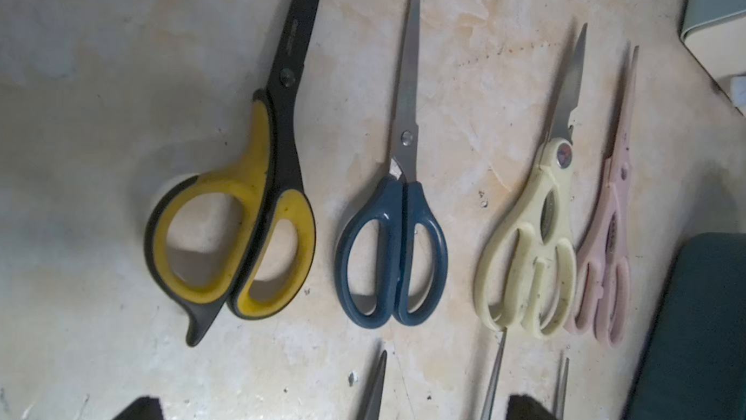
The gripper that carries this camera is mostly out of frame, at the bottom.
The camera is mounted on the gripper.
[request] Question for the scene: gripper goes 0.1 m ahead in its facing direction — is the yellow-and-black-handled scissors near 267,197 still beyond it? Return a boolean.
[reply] false
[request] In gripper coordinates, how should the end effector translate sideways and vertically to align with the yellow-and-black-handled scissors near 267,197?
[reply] 31 mm left, 24 mm up
